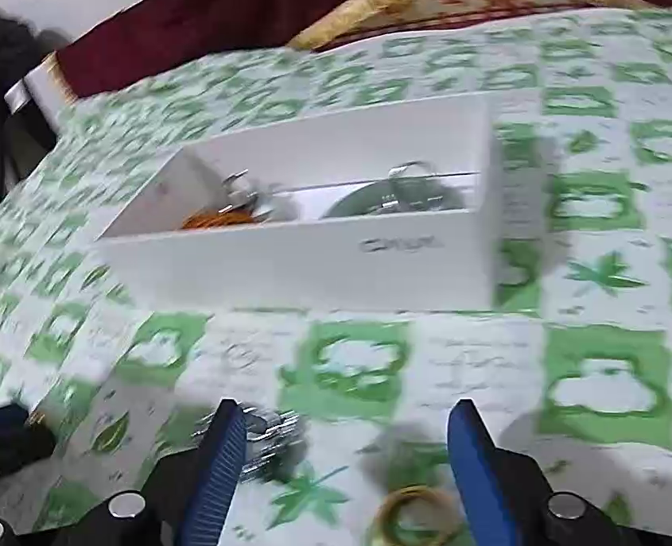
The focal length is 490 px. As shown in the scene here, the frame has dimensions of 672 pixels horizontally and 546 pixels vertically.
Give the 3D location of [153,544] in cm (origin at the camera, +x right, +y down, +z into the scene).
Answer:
(-3.1, 4.5, 6.9)

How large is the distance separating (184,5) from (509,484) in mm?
556

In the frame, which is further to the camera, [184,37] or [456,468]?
[184,37]

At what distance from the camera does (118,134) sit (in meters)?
0.540

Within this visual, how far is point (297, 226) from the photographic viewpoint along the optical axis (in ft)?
0.566

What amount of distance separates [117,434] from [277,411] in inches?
3.01

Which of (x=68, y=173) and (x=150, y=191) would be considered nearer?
(x=150, y=191)

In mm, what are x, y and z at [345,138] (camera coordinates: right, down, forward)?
(5, -70, 248)

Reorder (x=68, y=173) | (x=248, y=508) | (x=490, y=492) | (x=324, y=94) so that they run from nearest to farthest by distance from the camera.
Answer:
(x=490, y=492) < (x=248, y=508) < (x=324, y=94) < (x=68, y=173)

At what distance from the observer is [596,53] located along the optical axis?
0.297 meters

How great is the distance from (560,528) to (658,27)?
1.368 feet

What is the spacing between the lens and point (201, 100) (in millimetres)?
491

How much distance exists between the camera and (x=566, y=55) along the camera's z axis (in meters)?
0.308

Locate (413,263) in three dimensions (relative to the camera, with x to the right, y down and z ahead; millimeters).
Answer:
(27, -3, 168)

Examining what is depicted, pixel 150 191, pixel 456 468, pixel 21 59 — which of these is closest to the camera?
pixel 456 468

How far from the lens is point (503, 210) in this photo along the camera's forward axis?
0.210 m

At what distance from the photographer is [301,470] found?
0.489 feet

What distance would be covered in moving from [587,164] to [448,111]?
7.3 cm

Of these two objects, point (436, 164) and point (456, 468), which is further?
point (436, 164)

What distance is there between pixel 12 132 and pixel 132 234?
1.015 meters

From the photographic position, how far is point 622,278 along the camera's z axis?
0.522ft

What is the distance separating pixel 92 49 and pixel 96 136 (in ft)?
0.398

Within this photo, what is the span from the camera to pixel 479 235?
0.151 m
